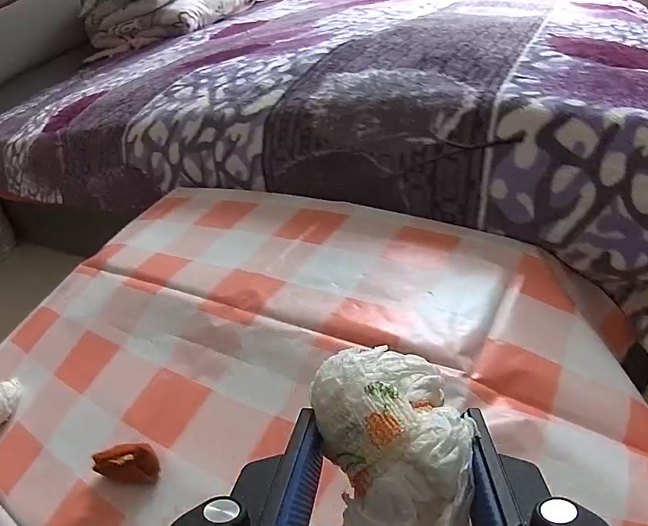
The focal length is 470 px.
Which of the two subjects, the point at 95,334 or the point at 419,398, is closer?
the point at 419,398

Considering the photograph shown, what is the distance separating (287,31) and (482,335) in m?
0.919

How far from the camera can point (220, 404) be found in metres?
0.309

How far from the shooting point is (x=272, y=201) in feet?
1.700

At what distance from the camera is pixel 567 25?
69.7cm

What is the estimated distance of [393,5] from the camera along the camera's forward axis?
1.074 meters

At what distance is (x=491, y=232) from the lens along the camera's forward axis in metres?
0.427

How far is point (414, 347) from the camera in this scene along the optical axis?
0.304 meters

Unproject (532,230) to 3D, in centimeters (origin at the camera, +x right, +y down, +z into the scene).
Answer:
(19.1, -3.3, 40.5)

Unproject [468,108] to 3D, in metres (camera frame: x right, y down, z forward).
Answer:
(0.136, -0.154, 0.426)

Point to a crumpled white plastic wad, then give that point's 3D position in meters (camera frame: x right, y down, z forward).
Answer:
(394, 436), at (0.014, 0.036, 0.092)

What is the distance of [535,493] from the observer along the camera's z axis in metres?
0.074

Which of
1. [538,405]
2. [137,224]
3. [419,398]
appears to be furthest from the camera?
[137,224]

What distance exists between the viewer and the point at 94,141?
2.369ft

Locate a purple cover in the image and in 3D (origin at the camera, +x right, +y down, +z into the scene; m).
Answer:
[394, 117], at (0.068, -0.149, 0.457)

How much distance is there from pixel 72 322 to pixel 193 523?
16.31 inches

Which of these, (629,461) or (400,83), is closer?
(629,461)

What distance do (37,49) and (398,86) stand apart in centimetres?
168.0

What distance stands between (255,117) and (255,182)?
0.079 m
